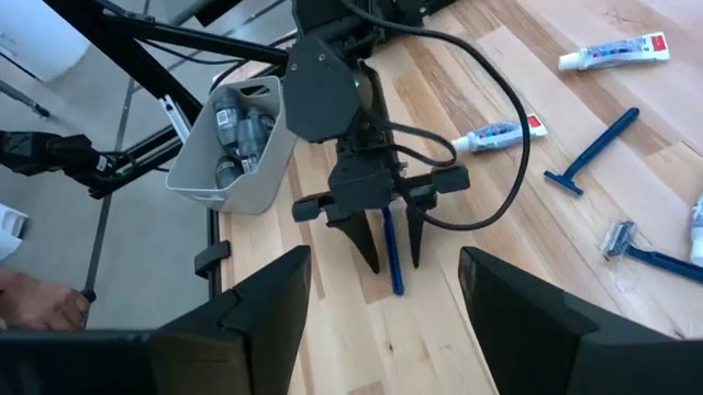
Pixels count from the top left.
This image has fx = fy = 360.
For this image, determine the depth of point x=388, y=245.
Approximately 40.4 centimetres.
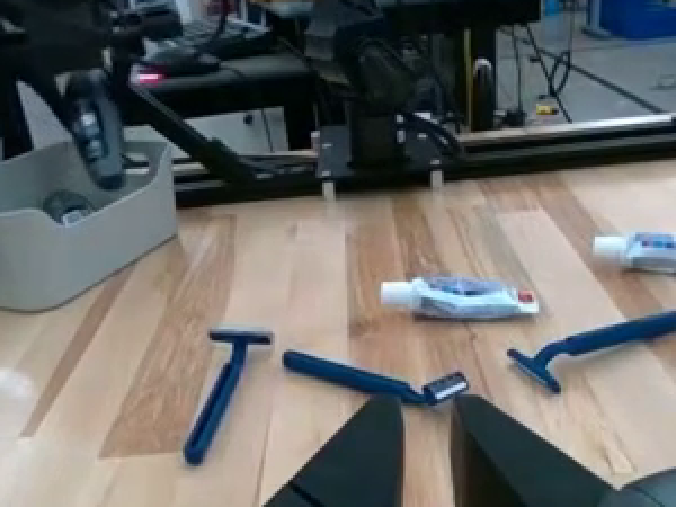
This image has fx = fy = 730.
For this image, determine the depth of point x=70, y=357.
Approximately 48.8 centimetres.
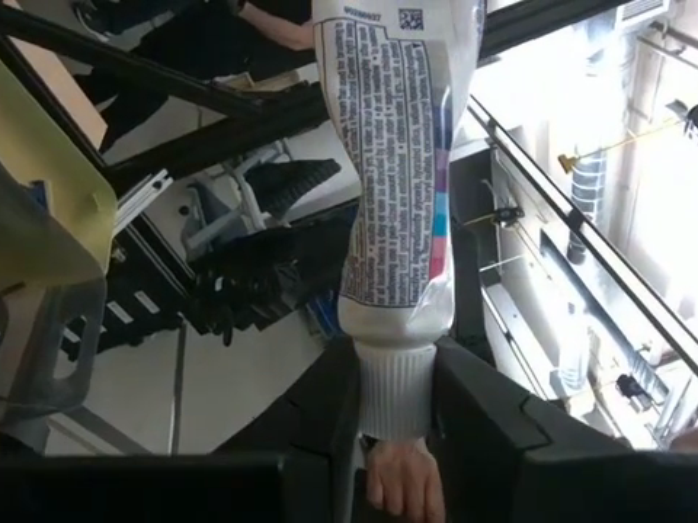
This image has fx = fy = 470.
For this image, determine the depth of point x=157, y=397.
Approximately 219.7 centimetres.
